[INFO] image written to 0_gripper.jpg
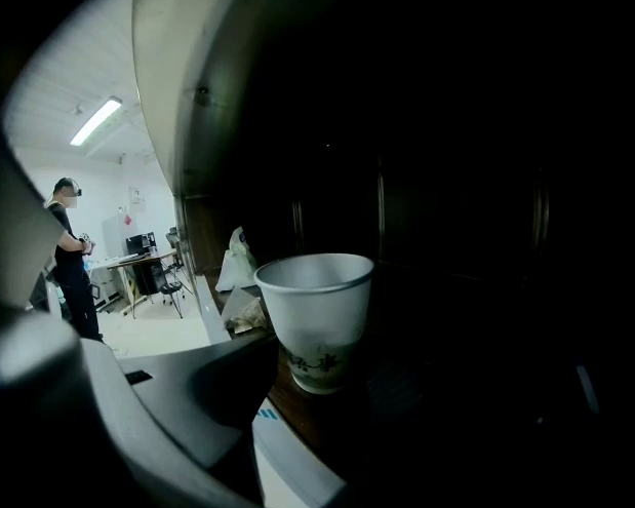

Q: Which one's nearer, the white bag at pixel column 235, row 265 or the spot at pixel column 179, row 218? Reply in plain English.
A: The white bag at pixel column 235, row 265, it seems.
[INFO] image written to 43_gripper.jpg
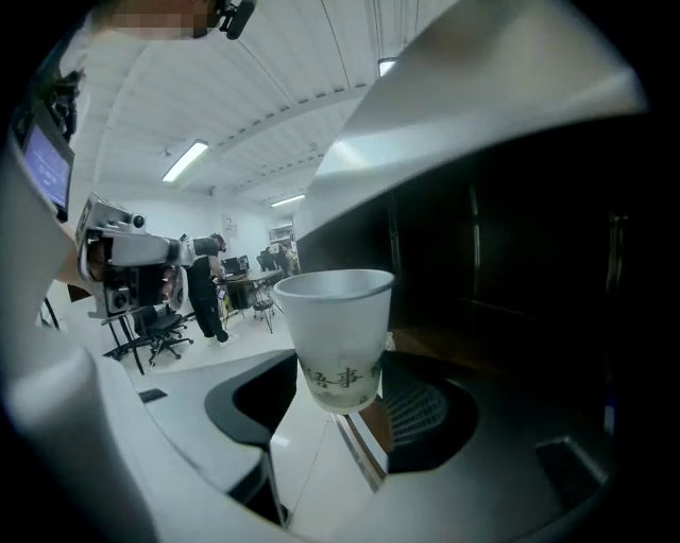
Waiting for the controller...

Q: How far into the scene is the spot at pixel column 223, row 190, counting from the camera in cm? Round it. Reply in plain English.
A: 310 centimetres.
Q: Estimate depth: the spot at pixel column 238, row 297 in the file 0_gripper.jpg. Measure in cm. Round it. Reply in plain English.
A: Estimated at 17 centimetres.
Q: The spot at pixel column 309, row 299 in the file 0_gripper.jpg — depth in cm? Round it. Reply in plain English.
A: It's roughly 6 centimetres from the lens.
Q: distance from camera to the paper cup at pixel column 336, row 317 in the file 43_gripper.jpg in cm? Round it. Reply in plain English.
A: Depth: 7 centimetres.
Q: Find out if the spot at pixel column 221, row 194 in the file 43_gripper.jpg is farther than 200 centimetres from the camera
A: yes
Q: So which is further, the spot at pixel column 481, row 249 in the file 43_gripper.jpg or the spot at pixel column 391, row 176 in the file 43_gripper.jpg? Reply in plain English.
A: The spot at pixel column 481, row 249 in the file 43_gripper.jpg is the more distant one.
